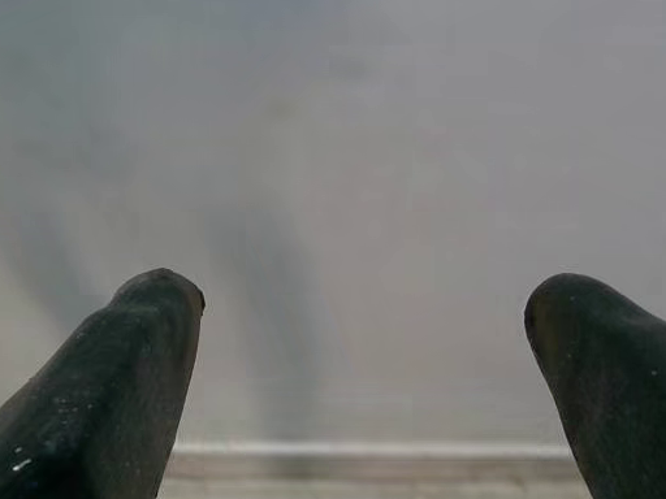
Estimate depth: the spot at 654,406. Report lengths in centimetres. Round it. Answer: 6 centimetres
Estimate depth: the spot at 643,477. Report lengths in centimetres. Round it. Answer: 7 centimetres
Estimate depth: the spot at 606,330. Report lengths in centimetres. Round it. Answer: 8 centimetres
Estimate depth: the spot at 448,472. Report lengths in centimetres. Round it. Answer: 83 centimetres
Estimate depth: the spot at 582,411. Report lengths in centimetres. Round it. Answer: 8 centimetres
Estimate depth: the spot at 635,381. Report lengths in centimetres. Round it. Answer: 7 centimetres
